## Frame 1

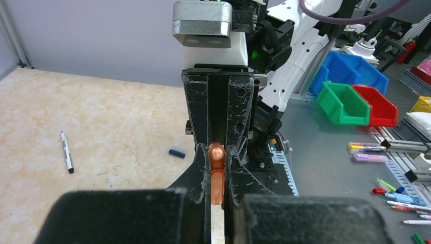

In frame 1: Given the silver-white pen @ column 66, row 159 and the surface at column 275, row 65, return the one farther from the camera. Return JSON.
{"result": "silver-white pen @ column 66, row 159"}
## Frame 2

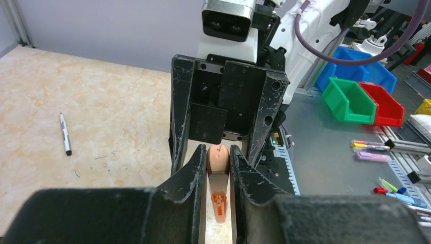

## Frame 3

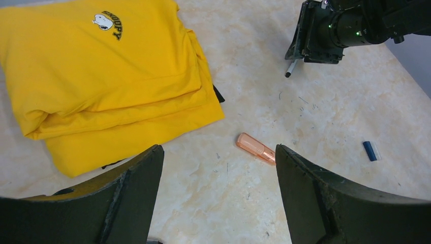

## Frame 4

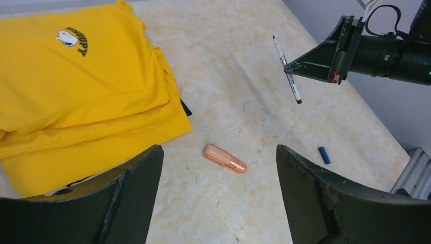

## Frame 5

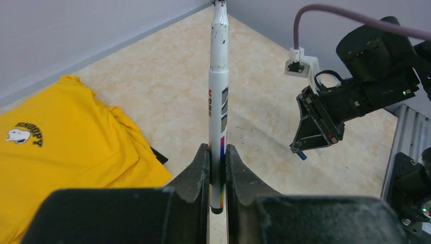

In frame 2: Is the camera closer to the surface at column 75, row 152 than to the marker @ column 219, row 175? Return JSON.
{"result": false}
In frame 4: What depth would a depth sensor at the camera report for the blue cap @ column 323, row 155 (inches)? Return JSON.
{"result_in": 20.0}
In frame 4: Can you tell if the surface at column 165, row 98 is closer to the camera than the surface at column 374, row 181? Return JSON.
{"result": true}
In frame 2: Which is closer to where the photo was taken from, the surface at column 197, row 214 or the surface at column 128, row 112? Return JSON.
{"result": "surface at column 197, row 214"}
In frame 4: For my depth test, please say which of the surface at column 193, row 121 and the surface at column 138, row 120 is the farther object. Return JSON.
{"result": "surface at column 193, row 121"}
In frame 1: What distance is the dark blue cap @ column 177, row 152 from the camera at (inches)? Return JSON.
{"result_in": 22.0}
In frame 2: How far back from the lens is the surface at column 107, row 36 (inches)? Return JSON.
{"result_in": 28.9}
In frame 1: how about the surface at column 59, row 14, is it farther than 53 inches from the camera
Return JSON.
{"result": false}
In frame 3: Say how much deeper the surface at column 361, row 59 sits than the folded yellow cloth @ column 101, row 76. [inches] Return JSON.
{"result_in": 9.9}
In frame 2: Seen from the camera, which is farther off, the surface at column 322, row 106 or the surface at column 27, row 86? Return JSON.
{"result": "surface at column 322, row 106"}
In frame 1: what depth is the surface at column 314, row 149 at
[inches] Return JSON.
{"result_in": 26.4}
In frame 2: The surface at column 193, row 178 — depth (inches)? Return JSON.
{"result_in": 3.5}
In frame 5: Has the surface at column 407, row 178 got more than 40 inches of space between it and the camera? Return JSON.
{"result": false}
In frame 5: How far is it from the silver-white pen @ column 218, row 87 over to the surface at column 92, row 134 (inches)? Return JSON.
{"result_in": 13.9}
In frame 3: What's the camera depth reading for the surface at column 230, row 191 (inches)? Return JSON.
{"result_in": 14.0}
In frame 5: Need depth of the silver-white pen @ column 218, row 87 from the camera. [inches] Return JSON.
{"result_in": 4.2}
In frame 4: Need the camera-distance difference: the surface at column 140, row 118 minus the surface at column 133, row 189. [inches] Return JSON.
{"result_in": 9.8}
